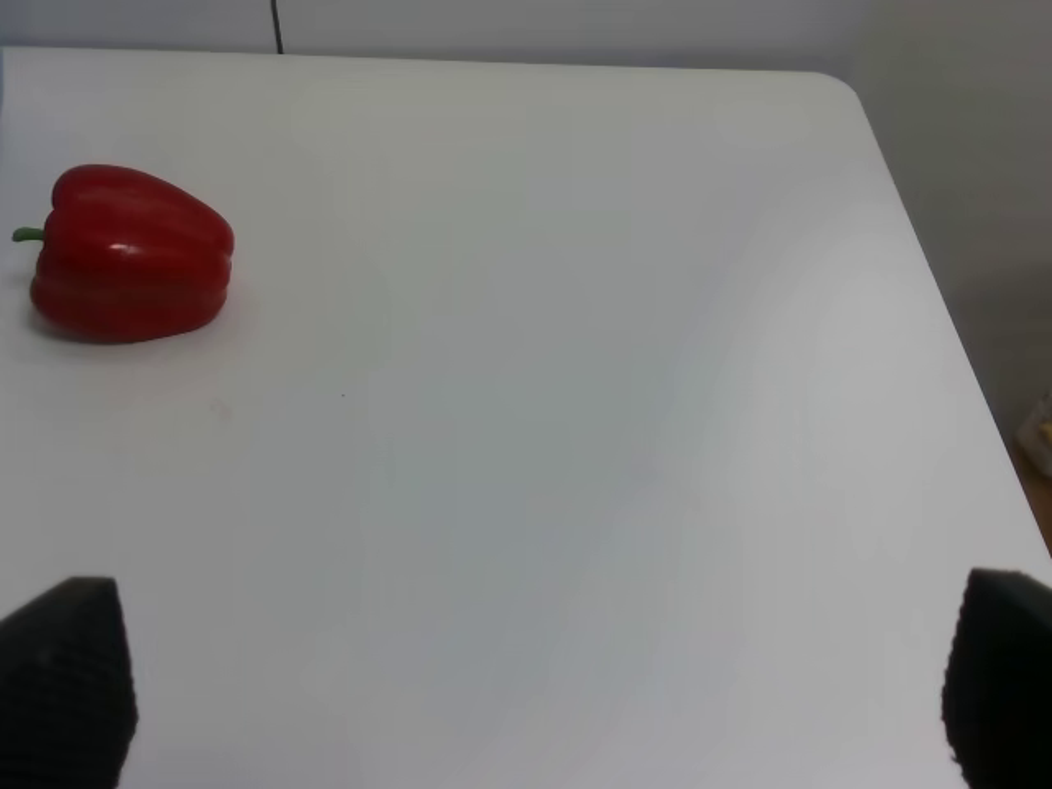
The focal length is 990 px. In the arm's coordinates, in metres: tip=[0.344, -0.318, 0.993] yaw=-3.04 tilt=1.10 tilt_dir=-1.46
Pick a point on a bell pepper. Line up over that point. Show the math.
Bell pepper: pixel (133, 253)
Going straight down, the gripper lands: below the picture
Offset right in the picture ≈ -0.185 m
Offset up in the picture ≈ 0.294 m
Picture right, in the arm's axes = (cos(yaw), sin(yaw)) = (cos(-3.04), sin(-3.04)) = (-0.995, -0.101)
Picture up, in the arm's axes = (-sin(yaw), cos(yaw)) = (0.101, -0.995)
Move = offset right × picture right + offset up × picture up = -0.185 × (-0.995, -0.101) + 0.294 × (0.101, -0.995) = (0.214, -0.274) m
Goal = tip + move = (0.344, -0.318) + (0.214, -0.274) = (0.558, -0.592) m
Distance to move = √(0.214² + (-0.274)²) = 0.348 m
Already lined up (within 0.02 m)? 0.348 ≥ 0.02, so no
